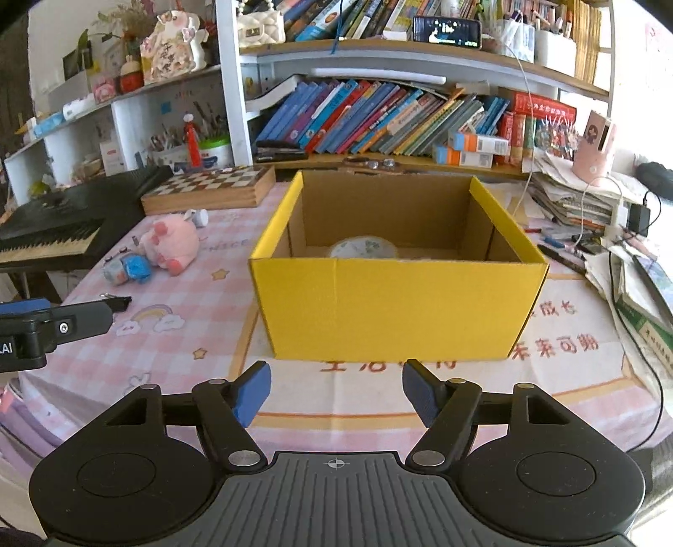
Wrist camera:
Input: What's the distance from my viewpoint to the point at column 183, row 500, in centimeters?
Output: Depth: 4.2 centimeters.
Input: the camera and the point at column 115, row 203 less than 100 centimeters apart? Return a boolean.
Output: True
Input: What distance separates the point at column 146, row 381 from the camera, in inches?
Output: It's 10.8 inches away.
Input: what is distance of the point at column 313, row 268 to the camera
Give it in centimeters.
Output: Roughly 22.7 centimeters.
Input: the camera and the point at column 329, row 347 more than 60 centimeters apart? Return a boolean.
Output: False
